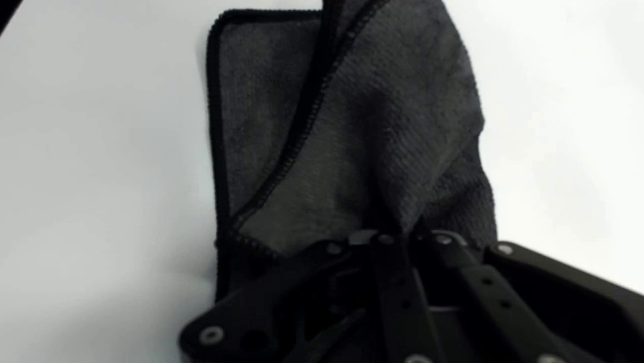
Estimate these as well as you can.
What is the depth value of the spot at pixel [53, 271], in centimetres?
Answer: 17.0 cm
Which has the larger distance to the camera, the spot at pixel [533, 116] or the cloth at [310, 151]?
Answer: the spot at pixel [533, 116]
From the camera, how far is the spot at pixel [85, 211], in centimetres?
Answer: 17.6 cm
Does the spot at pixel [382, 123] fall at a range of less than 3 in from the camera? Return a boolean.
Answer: false
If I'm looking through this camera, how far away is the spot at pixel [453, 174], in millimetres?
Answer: 147 mm
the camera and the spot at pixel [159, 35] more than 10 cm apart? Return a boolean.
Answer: true
